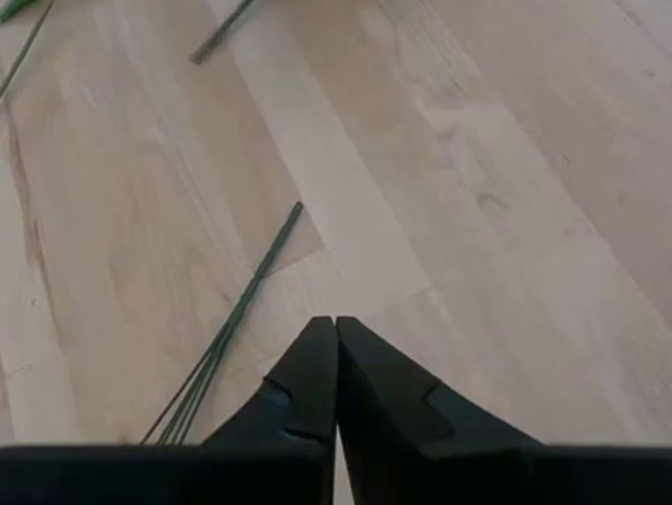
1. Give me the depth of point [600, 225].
around 297 mm
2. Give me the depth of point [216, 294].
around 319 mm
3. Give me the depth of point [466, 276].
around 299 mm
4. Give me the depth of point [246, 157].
around 347 mm
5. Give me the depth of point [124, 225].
around 346 mm
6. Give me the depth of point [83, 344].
around 322 mm
